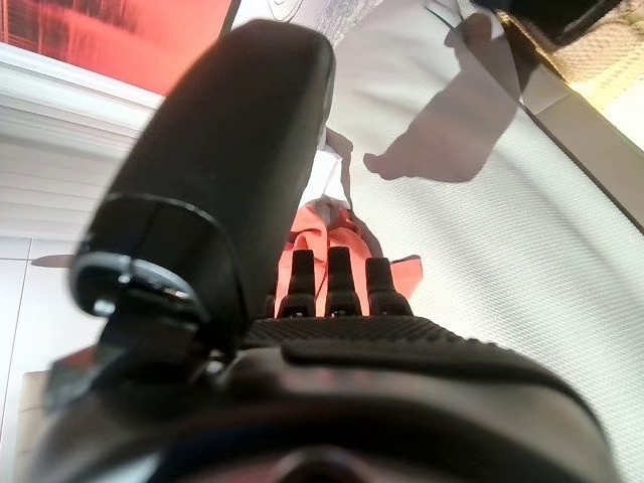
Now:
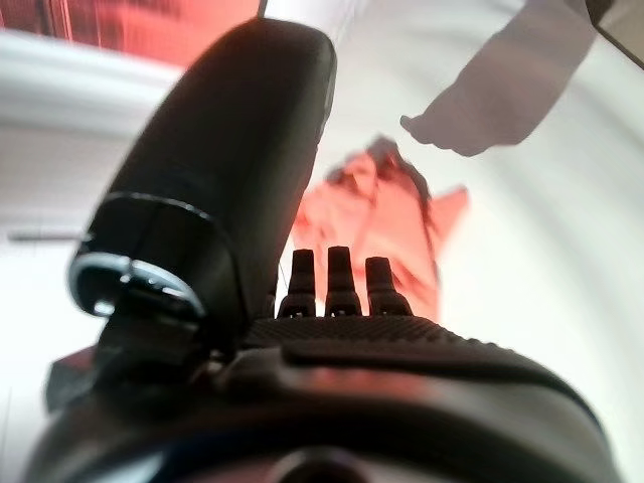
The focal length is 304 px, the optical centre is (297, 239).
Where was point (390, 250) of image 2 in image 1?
hidden
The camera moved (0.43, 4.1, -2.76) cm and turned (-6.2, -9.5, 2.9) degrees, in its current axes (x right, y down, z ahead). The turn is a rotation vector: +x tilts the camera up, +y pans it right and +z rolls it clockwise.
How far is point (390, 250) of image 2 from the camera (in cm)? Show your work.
In image 1: hidden, so can't triangulate
Depth by eye ≈ 34.1 cm
